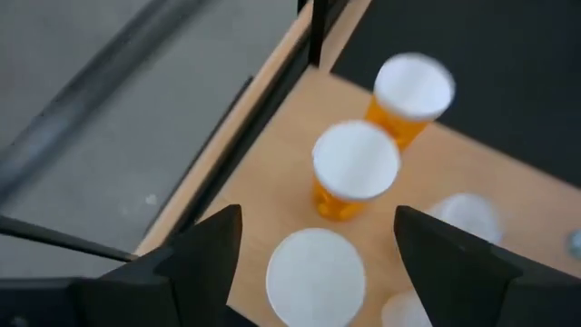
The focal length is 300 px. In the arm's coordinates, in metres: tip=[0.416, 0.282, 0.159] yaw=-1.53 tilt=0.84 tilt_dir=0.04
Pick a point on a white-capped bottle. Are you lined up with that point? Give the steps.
White-capped bottle: pixel (317, 276)
Going straight down, the gripper lands at: (315, 236)
Gap right in the picture ≈ 0.000 m
Gap up in the picture ≈ -0.017 m
Picture right, in the arm's axes = (cos(yaw), sin(yaw)) = (cos(-1.53), sin(-1.53)) = (0.041, -0.999)
Picture up, in the arm's axes = (-sin(yaw), cos(yaw)) = (0.999, 0.041)
Move = gap right × picture right + gap up × picture up = 0.000 × (0.041, -0.999) + (-0.017) × (0.999, 0.041) = (-0.017, -0.001) m
New position = tip + move = (0.416, 0.282) + (-0.017, -0.001) = (0.399, 0.281) m
Length of the move = √((-0.017)² + (-0.001)²) = 0.017 m
Lined up (within 0.02 m)? 0.017 < 0.02, so yes
